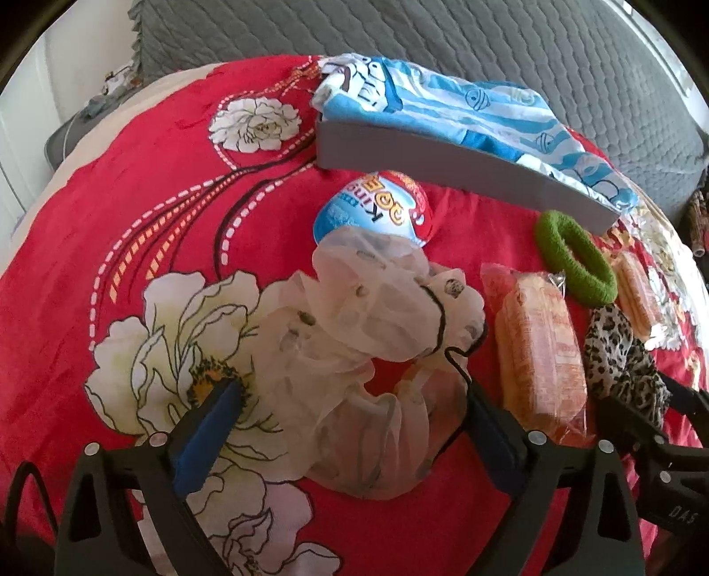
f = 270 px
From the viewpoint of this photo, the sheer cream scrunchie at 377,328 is 81 mm away.
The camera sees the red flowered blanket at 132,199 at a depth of 128 mm.
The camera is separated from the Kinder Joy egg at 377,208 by 120 mm.
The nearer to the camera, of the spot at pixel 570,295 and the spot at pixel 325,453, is the spot at pixel 325,453.
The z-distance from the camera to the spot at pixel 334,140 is 159 mm.
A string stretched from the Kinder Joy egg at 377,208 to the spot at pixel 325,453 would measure 103 mm.
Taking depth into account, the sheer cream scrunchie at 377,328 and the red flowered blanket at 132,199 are 175 mm apart.
